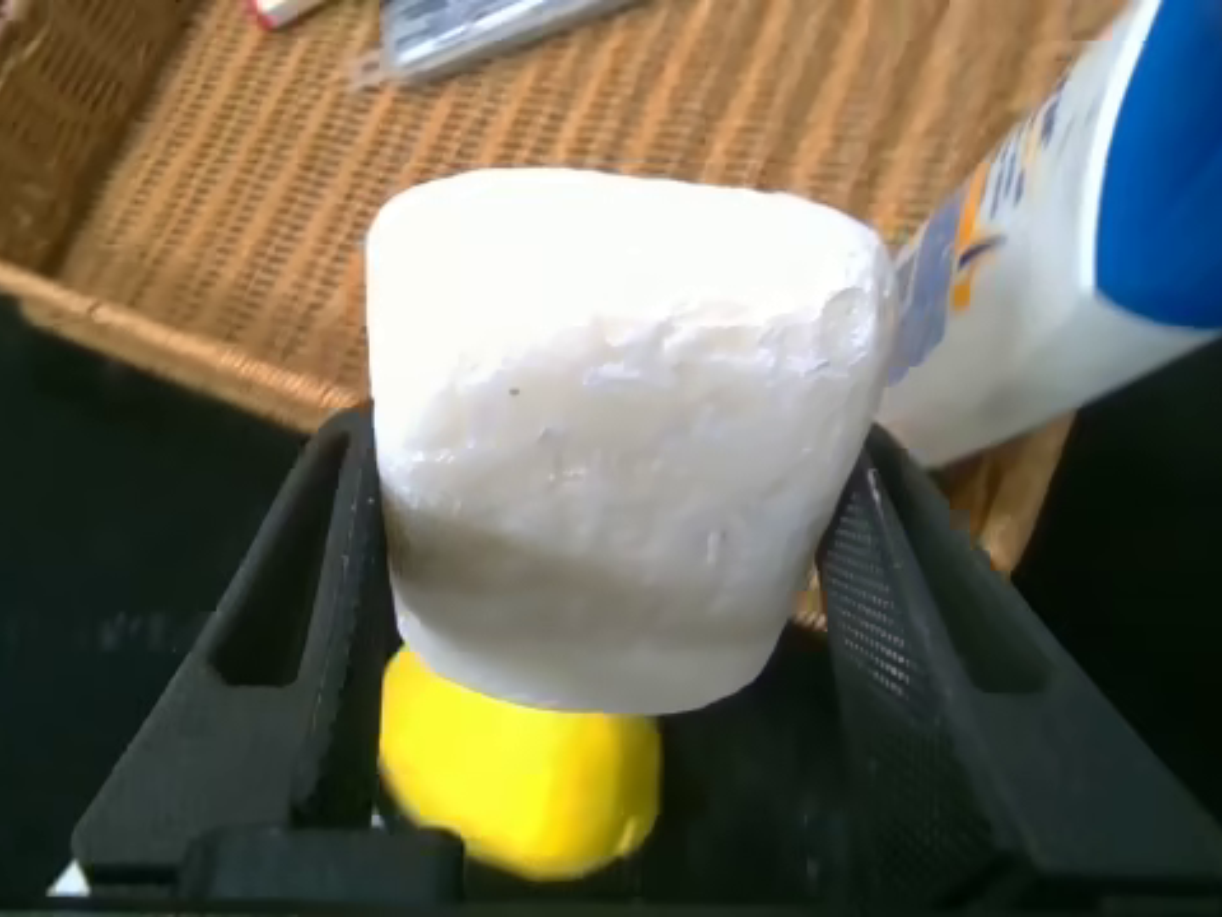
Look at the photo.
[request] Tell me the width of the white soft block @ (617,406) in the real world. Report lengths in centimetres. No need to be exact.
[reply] 6 cm
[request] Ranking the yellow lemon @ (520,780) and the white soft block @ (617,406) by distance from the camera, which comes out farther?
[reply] the yellow lemon
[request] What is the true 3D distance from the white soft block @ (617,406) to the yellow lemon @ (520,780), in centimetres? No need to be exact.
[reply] 13 cm
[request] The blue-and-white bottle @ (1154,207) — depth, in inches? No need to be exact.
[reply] 4 in
